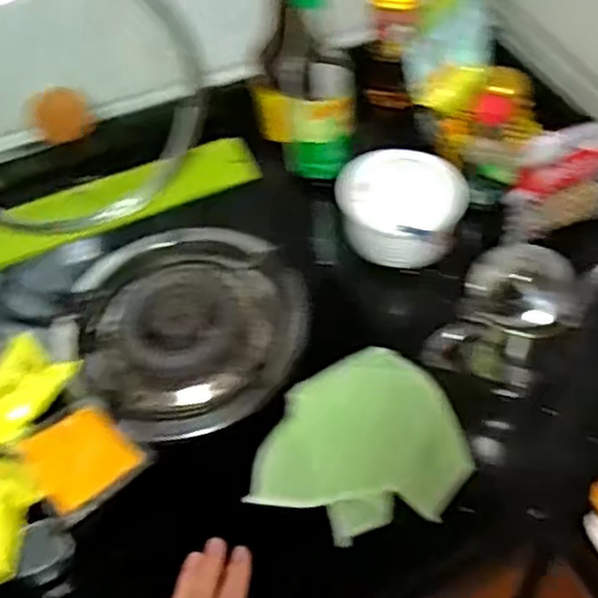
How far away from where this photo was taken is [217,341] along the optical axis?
2.278ft

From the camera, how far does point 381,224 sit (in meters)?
0.704

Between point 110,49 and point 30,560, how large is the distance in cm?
58.8

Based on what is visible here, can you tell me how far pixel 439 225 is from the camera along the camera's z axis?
69.8 cm

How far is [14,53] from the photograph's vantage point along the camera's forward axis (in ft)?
2.688

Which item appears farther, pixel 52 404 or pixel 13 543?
pixel 52 404

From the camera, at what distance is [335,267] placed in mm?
913

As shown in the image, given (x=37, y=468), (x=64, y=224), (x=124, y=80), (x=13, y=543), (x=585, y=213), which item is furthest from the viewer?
(x=124, y=80)

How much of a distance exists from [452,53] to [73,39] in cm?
43.9

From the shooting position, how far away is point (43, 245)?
2.746ft

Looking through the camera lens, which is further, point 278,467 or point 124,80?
point 124,80

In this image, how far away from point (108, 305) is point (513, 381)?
385 mm

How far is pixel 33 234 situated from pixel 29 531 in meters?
0.351

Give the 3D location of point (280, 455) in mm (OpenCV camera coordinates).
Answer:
(-14, 125, 635)

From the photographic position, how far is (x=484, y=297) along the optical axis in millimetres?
609

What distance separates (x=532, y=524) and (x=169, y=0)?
0.647 m

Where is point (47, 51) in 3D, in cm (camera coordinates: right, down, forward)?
(-28.4, -28.1, 85.1)

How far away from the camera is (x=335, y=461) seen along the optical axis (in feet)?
2.049

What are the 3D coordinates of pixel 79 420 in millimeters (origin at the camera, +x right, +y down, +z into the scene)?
(-181, 99, 658)

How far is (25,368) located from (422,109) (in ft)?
1.540

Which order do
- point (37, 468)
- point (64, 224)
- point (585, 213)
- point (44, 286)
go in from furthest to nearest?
point (44, 286) > point (64, 224) > point (585, 213) > point (37, 468)

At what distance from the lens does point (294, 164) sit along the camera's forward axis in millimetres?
817

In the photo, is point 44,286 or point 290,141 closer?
point 290,141
